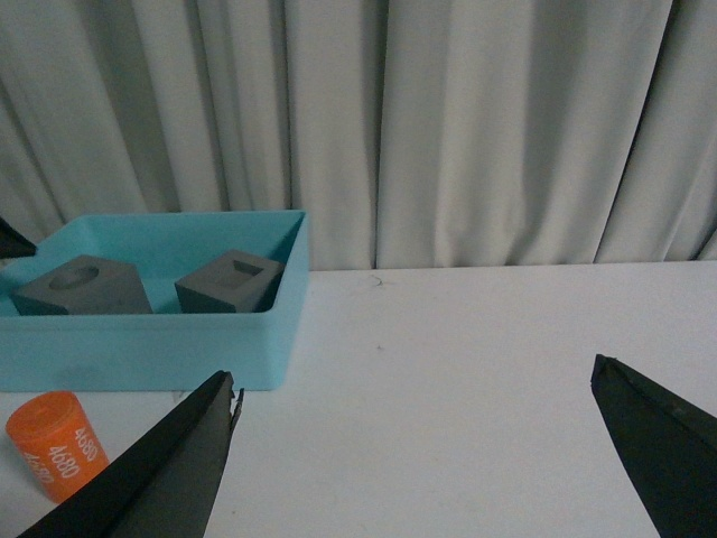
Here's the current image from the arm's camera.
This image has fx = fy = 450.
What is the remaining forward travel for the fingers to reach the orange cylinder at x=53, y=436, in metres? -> 0.138 metres
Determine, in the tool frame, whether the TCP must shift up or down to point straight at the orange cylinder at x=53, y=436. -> down
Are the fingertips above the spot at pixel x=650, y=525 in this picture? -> yes
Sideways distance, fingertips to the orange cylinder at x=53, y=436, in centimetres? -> 22.6 centimetres to the left
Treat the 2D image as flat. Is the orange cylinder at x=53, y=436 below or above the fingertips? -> below
